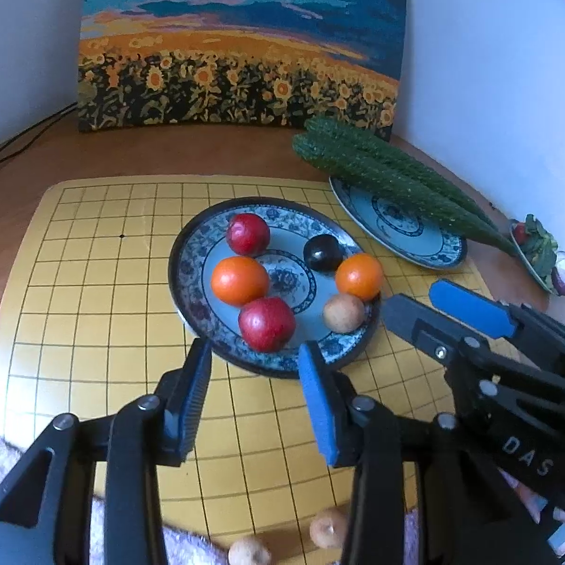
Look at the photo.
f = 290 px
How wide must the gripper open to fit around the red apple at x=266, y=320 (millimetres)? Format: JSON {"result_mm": 30}
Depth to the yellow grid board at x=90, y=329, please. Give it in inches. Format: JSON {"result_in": 6.2}
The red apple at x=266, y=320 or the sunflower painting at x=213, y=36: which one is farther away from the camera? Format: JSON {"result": "sunflower painting"}
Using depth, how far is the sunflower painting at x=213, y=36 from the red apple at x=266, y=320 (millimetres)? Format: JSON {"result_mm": 354}
